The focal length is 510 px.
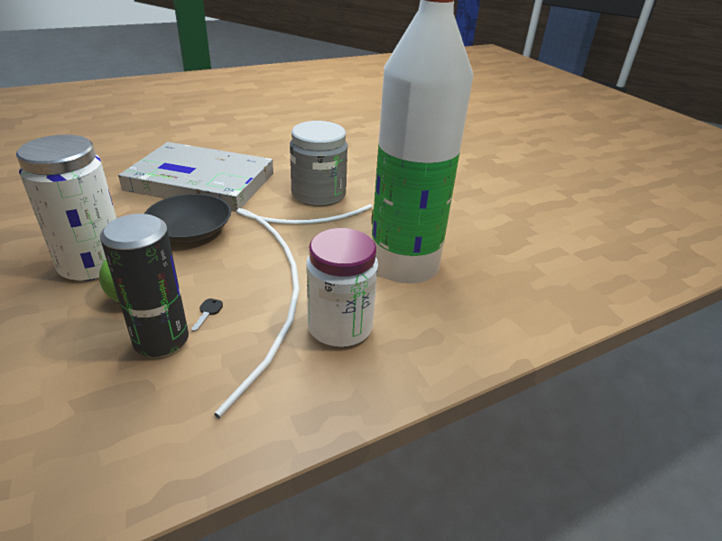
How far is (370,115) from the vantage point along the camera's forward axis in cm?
105.0

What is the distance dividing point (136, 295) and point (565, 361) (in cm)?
42.1

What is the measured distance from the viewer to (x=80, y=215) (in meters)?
0.533

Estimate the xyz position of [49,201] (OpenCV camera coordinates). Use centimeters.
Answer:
(-31.3, -6.9, 51.4)

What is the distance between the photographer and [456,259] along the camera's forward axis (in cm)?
65.4

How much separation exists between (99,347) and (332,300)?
0.236 m

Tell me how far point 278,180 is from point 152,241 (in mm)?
398

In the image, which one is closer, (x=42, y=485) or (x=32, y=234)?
(x=42, y=485)

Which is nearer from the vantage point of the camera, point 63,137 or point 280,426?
point 280,426

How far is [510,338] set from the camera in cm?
54.1

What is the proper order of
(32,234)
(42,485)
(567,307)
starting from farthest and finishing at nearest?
(32,234) → (567,307) → (42,485)

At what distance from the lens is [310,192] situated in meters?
0.724

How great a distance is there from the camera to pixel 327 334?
19.88 inches

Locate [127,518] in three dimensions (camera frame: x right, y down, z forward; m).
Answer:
(-0.168, 0.180, 0.370)

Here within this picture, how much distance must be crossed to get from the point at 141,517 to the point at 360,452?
0.172m

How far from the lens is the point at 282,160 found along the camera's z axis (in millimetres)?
863

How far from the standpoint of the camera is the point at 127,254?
0.418 metres

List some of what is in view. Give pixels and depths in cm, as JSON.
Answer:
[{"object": "jar", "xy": [68, 201], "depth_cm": 51.8}, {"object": "bowl", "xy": [191, 215], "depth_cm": 69.8}, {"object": "box", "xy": [198, 174], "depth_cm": 75.0}, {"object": "can", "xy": [146, 283], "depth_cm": 43.9}]
